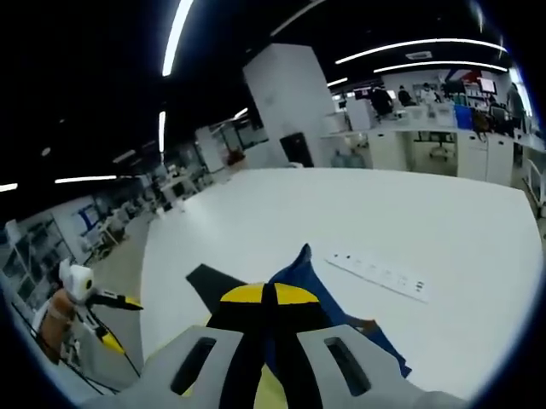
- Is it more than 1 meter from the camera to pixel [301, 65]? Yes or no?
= yes
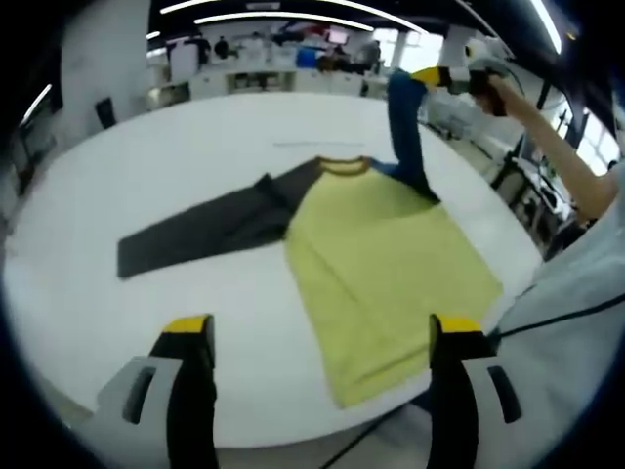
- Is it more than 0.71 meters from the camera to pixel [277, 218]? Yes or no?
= no
